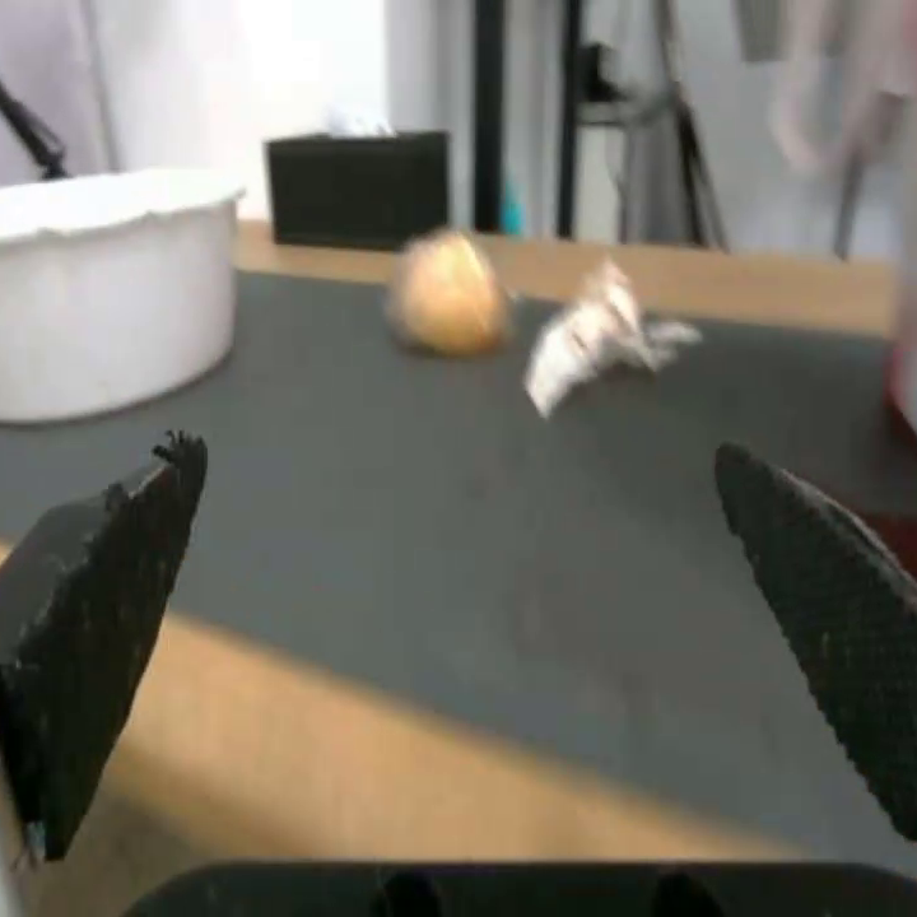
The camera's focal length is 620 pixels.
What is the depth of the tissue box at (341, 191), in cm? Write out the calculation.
Physical size ≈ 22.8 cm
Endpoints: (271, 192), (448, 190)
Apparent size = √((448 - 271)² + (192 - 190)²) = 177 px
Depth = focal length · physical size / apparent size = 620 · 22.8 / 177 = 79.9 cm
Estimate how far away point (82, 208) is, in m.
0.503
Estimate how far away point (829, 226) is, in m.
2.537
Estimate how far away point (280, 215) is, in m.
0.803
